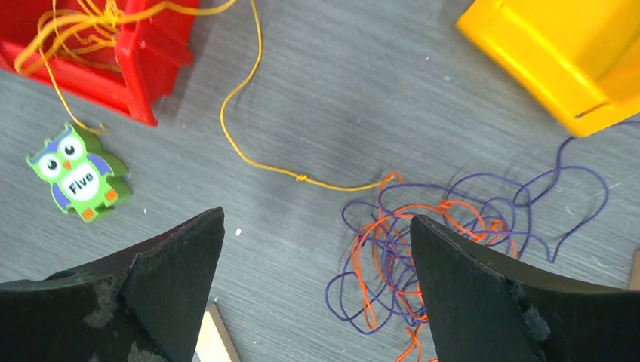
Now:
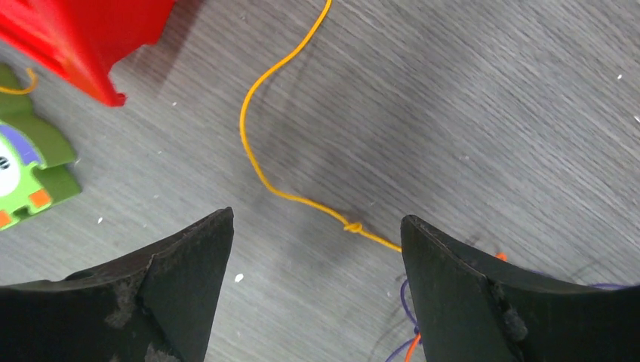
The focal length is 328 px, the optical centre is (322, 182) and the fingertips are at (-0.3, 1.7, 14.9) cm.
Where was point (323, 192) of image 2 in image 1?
[279, 160]
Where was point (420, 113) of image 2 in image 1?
[324, 101]
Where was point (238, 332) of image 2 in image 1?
[244, 274]
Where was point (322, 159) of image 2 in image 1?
[275, 141]
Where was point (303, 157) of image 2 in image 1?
[264, 141]
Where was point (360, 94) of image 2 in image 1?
[288, 99]
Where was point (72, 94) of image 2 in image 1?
[124, 133]
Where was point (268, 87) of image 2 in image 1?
[236, 105]
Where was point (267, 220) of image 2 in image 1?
[249, 187]
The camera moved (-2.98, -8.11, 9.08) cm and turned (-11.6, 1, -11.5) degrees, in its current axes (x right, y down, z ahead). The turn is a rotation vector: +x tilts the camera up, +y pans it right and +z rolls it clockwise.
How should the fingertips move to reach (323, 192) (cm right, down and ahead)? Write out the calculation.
Same point in image 1: (279, 160)
Lens distortion: small
With the camera's turn undone = (279, 160) rotated by (11.6, -1, 11.5) degrees = (284, 83)
Shift in y = 83 - 192 = -109 px
Pixels from centre = 83 - 182 = -99 px
Depth = (focal length · move down - pixels from centre · move ahead) / shift = (328 · (-8.11) - (-99) · 9.08) / (-109) = (-2660.08 - (-898.92)) / (-109) = -1761.16 / (-109) = 16.2 cm
Right of the camera = (x - centre x) · depth / focal length = (323 - 322) · 16.2 / 328 = 0.0 cm
Down from the camera = (y - centre y) · depth / focal length = (192 - 182) · 16.2 / 328 = 0.5 cm
Offset = (right, down, depth) - fingertips = (0.0, 0.5, 16.2) - (-0.3, 1.7, 14.9) = (0.3, -1.2, 1.3) cm
Between the fingers? no
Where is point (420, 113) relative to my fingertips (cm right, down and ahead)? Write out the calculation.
Same point in image 1: (324, 101)
Lens distortion: small
With the camera's turn undone = (324, 101) rotated by (11.6, -1, 11.5) degrees = (343, 28)
Shift in y = 28 - 113 = -85 px
Pixels from centre = 28 - 182 = -154 px
Depth = (focal length · move down - pixels from centre · move ahead) / shift = (328 · (-8.11) - (-154) · 9.08) / (-85) = (-2660.08 - (-1398.32)) / (-85) = -1261.76 / (-85) = 14.8 cm
Right of the camera = (x - centre x) · depth / focal length = (420 - 322) · 14.8 / 328 = 4.4 cm
Down from the camera = (y - centre y) · depth / focal length = (113 - 182) · 14.8 / 328 = -3.1 cm
Offset = (right, down, depth) - fingertips = (4.4, -3.1, 14.8) - (-0.3, 1.7, 14.9) = (4.7, -4.8, -0.1) cm
Between the fingers? no
